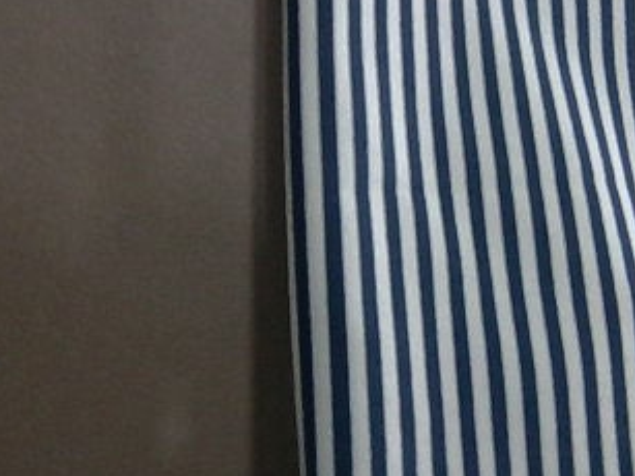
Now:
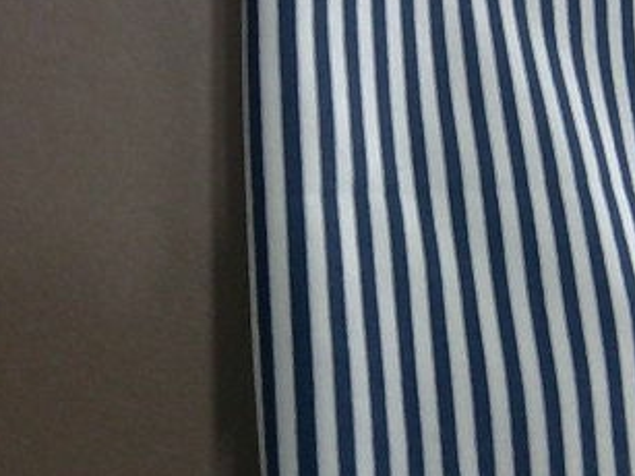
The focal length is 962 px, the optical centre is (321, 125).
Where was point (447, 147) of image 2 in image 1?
[464, 148]
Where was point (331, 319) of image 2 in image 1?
[359, 306]
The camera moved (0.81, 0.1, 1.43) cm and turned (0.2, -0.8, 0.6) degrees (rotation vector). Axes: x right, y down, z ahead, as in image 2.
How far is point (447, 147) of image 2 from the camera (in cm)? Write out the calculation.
Match in image 1: (464, 148)
Lens distortion: small
Without the rotation = (464, 148) rotated by (-0.2, 0.8, -0.6) degrees = (478, 150)
Disparity in x = 478 − 447 = 31 px
Pixels from centre = 478 − 321 = 157 px
Depth = (focal length × move right − pixels from centre × move ahead) / disparity = (962 × 0.81 − 157 × 1.43) / 31 = (779.22 − 224.51) / 31 = 554.71 / 31 = 17.9 cm
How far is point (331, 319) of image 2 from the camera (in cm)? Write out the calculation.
Match in image 1: (359, 306)
Lens distortion: small
Without the rotation = (359, 306) rotated by (-0.2, 0.8, -0.6) degrees = (374, 309)
Disparity in x = 374 − 331 = 43 px
Pixels from centre = 374 − 321 = 53 px
Depth = (focal length × move right − pixels from centre × move ahead) / disparity = (962 × 0.81 − 53 × 1.43) / 43 = (779.22 − 75.79) / 43 = 703.43 / 43 = 16.4 cm
